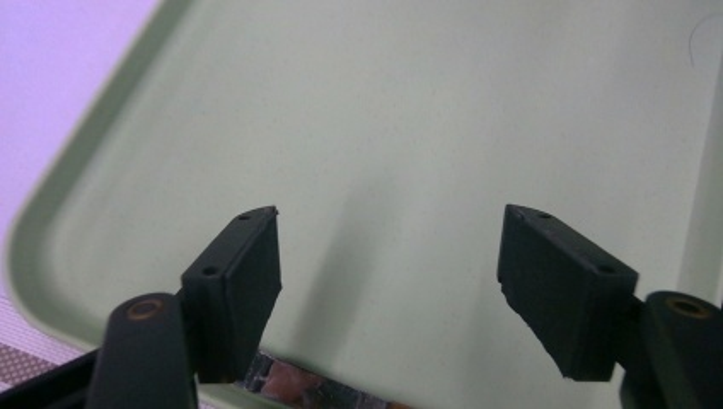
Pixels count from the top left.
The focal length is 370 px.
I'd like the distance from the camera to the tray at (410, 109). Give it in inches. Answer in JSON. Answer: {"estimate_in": 7.1}
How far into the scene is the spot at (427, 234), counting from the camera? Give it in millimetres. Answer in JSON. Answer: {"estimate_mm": 166}
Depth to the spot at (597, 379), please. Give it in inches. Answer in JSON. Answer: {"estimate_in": 2.9}
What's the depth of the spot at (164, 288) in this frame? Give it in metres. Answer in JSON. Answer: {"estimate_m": 0.150}
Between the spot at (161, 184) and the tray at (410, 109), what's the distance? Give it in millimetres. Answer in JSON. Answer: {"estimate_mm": 118}
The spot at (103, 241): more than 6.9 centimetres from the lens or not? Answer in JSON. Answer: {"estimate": true}
